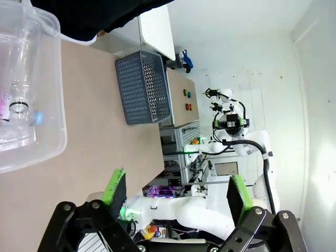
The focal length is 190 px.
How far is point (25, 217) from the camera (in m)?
0.320
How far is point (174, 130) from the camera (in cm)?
204.7
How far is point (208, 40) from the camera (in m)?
3.143
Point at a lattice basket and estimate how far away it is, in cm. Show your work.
Position in the image: (141, 86)
Edge pixels: (137, 51), (149, 123)
Apparent span = √((149 - 137)² + (123 - 51)²) = 73 px
Real span ≈ 28.4 cm
Depth = focal length × real span / apparent span = 190 × 28.4 / 73 = 73.9 cm
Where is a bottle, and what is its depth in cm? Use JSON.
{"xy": [17, 108], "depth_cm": 35.1}
